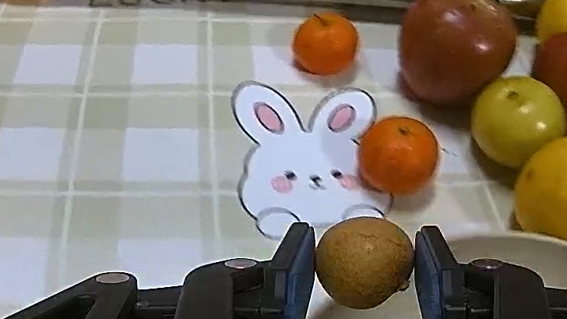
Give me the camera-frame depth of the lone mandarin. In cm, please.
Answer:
30.6
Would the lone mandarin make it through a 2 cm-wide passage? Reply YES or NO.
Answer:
NO
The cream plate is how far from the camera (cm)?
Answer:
23.0
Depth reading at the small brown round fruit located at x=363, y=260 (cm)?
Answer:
14.1
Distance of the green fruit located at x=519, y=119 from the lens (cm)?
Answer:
26.9
